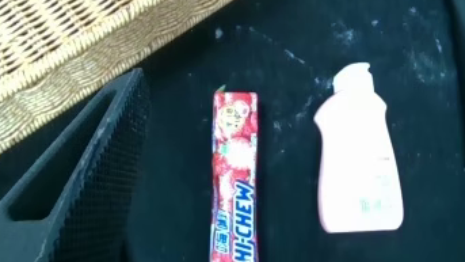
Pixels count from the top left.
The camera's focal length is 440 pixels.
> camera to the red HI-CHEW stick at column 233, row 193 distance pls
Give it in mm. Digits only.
277
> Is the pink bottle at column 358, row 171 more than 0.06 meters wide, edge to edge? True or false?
false
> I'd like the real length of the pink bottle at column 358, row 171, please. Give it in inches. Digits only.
4.6
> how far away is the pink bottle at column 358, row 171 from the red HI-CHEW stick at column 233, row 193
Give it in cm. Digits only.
8.1
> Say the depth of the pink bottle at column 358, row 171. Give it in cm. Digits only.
28.3
